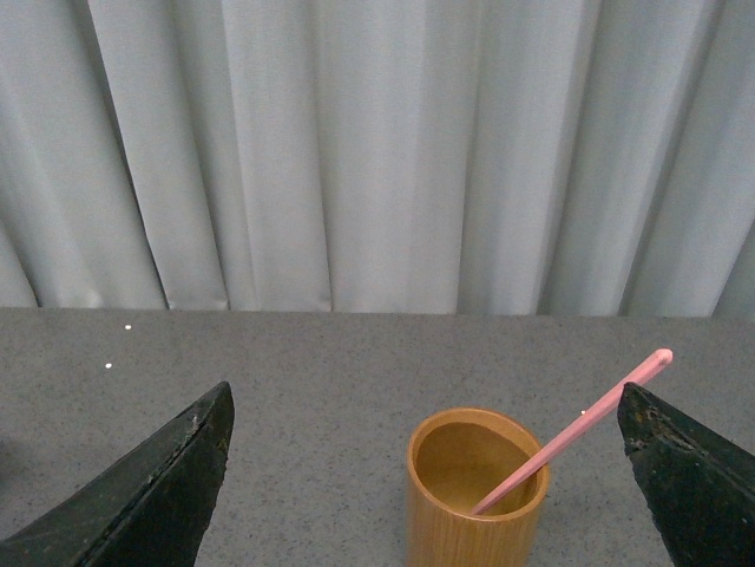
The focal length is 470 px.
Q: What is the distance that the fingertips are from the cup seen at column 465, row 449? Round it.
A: 10 inches.
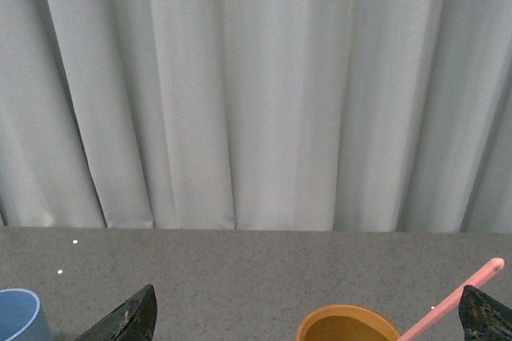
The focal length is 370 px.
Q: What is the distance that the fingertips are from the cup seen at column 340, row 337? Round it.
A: 10 inches.
